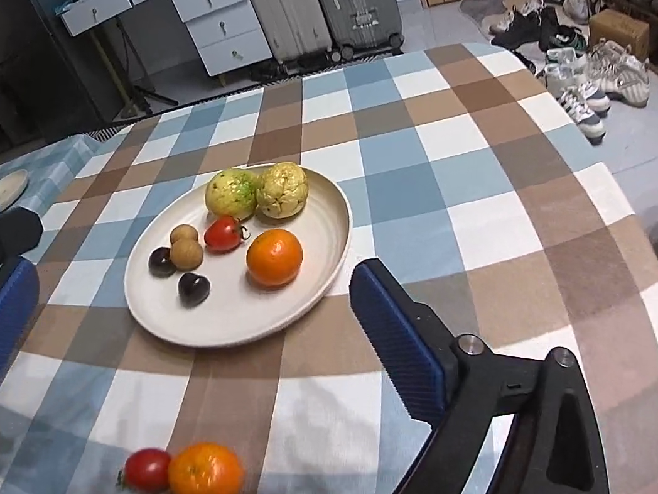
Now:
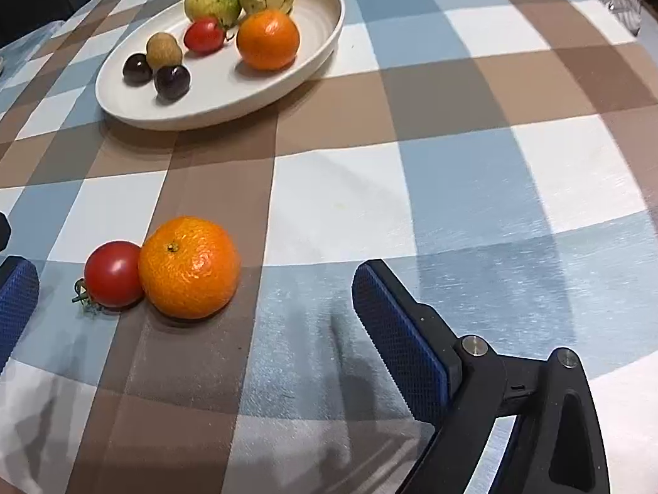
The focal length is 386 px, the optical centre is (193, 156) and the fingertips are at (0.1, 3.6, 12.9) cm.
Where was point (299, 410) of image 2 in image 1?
out of view
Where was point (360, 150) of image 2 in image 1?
[350, 379]
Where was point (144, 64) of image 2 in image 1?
[167, 261]
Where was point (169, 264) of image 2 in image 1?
[191, 481]
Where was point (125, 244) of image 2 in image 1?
[158, 451]
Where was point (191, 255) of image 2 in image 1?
[207, 474]
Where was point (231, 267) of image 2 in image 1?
[237, 480]
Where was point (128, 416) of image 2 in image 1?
out of view
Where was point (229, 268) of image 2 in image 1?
[236, 480]
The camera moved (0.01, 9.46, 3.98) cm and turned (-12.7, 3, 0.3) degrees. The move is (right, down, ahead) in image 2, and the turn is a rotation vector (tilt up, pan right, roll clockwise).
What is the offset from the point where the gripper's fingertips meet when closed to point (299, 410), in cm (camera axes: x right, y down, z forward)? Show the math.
In image 1: out of view, so can't triangulate
Depth by eye ≈ 11.3 cm
Right of the camera ≈ 3.8 cm
Down from the camera ≈ 9.2 cm
From the fingertips = (right, down, depth) − fingertips = (3.8, 9.2, 11.3) − (0.1, 3.6, 12.9) = (3.7, 5.6, -1.6) cm
Would the fingertips close on that exact spot? no
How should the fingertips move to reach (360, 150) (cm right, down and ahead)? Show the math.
In image 1: (350, 379)
Lens distortion: too large to triangulate
Depth by eye ≈ 18.7 cm
Right of the camera ≈ 8.7 cm
Down from the camera ≈ -0.3 cm
From the fingertips = (right, down, depth) − fingertips = (8.7, -0.3, 18.7) − (0.1, 3.6, 12.9) = (8.6, -3.9, 5.8) cm
Would the fingertips close on that exact spot? no
